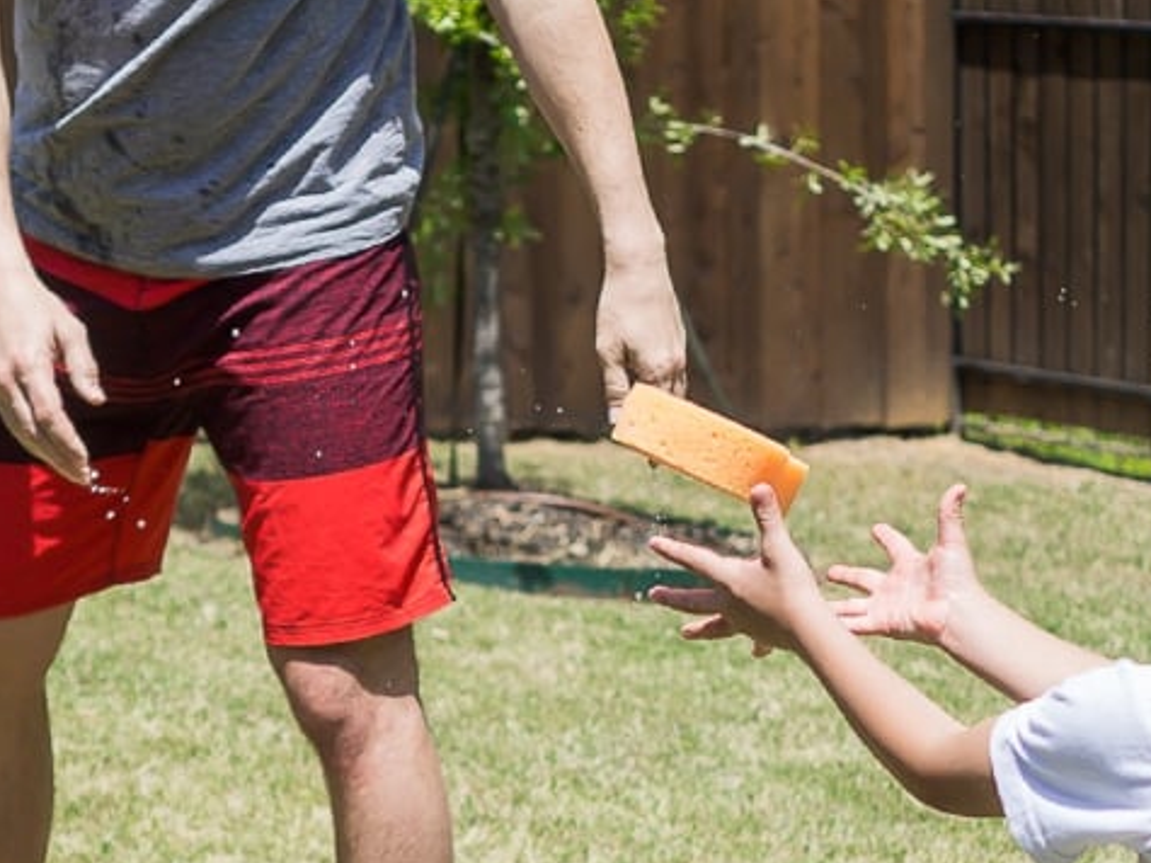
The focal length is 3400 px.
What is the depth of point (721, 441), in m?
3.031
